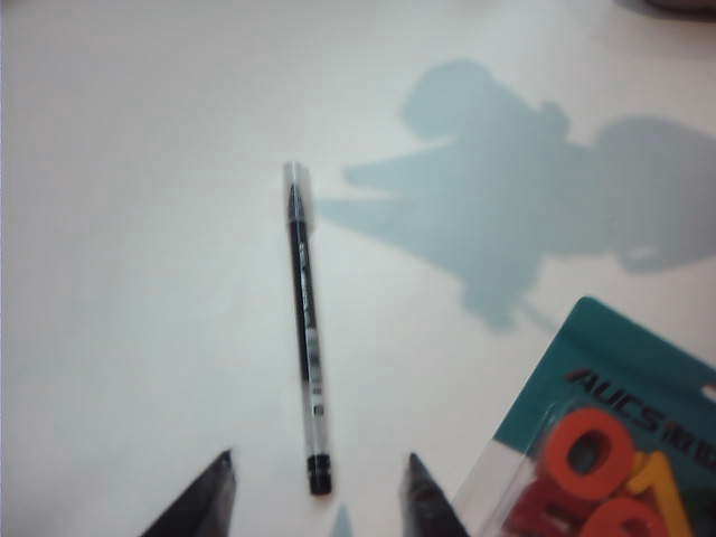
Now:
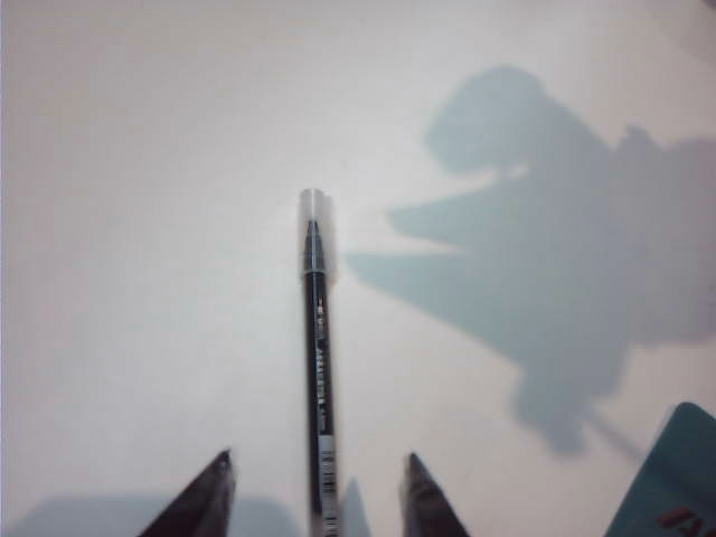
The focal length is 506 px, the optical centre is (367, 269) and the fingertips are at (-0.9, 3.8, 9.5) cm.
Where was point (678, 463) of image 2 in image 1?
[581, 336]
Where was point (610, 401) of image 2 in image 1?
[533, 293]
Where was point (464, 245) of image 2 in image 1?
[413, 192]
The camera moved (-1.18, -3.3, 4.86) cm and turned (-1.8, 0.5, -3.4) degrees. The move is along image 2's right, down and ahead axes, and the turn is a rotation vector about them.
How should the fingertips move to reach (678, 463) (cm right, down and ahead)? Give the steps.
Match in image 1: (581, 336)
Lens distortion: small
With the camera's turn undone = (581, 336) rotated by (1.8, -0.5, 3.4) degrees = (571, 332)
Disparity in y = 332 − 463 = -131 px
Pixels from centre = 332 − 269 = 63 px
Depth = (focal length × move down − pixels from centre × move ahead) ÷ disparity = (506 × (-3.3) − 63 × 4.86) ÷ (-131) = (-1669.8 − 306.18) ÷ (-131) = -1975.98 ÷ (-131) = 15.1 cm
Right of the camera = (x − centre x) × depth ÷ focal length = (678 − 367) × 15.1 ÷ 506 = 9.3 cm
Down from the camera = (y − centre y) × depth ÷ focal length = (463 − 269) × 15.1 ÷ 506 = 5.8 cm
Offset = (right, down, depth) − fingertips = (9.3, 5.8, 15.1) − (-0.9, 3.8, 9.5) = (10.2, 2.0, 5.6) cm
Is that point where the fingertips would close? no
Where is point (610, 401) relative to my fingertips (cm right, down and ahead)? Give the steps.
Match in image 1: (533, 293)
Lens distortion: small
With the camera's turn undone = (533, 293) rotated by (1.8, -0.5, 3.4) degrees = (527, 287)
Disparity in y = 287 − 401 = -114 px
Pixels from centre = 287 − 269 = 18 px
Depth = (focal length × move down − pixels from centre × move ahead) ÷ disparity = (506 × (-3.3) − 18 × 4.86) ÷ (-114) = (-1669.8 − 87.48) ÷ (-114) = -1757.28 ÷ (-114) = 15.4 cm
Right of the camera = (x − centre x) × depth ÷ focal length = (610 − 367) × 15.4 ÷ 506 = 7.4 cm
Down from the camera = (y − centre y) × depth ÷ focal length = (401 − 269) × 15.4 ÷ 506 = 4.0 cm
Offset = (right, down, depth) − fingertips = (7.4, 4.0, 15.4) − (-0.9, 3.8, 9.5) = (8.3, 0.2, 5.9) cm
Is that point where the fingertips would close? no
